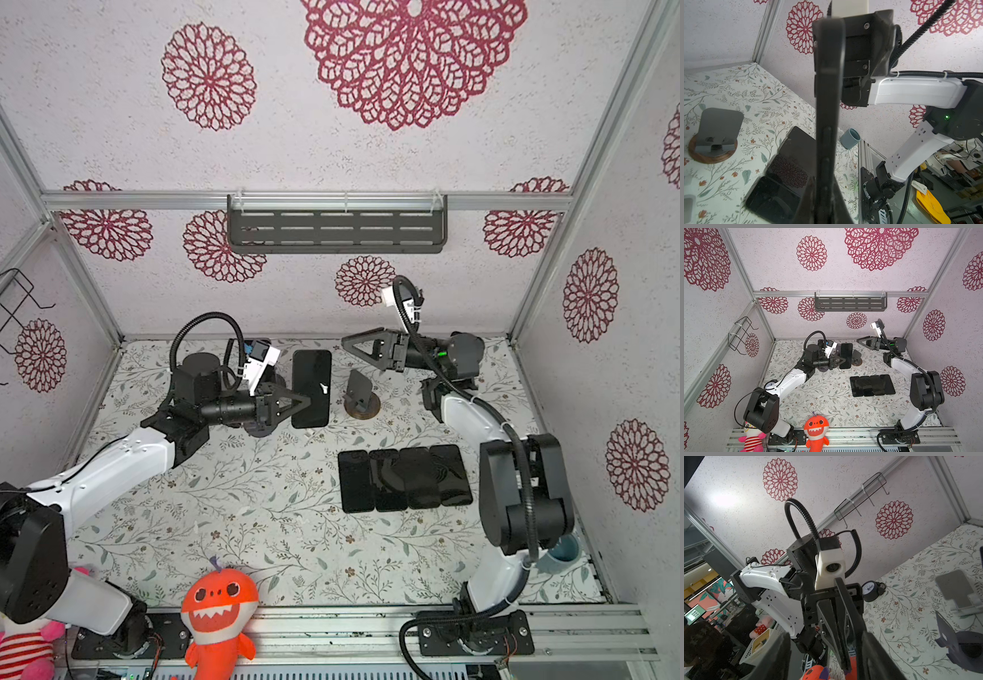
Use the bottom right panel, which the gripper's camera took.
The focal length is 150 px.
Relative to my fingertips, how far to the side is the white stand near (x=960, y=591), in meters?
0.340m right
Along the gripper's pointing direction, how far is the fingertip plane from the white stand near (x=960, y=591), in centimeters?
Around 23.4cm
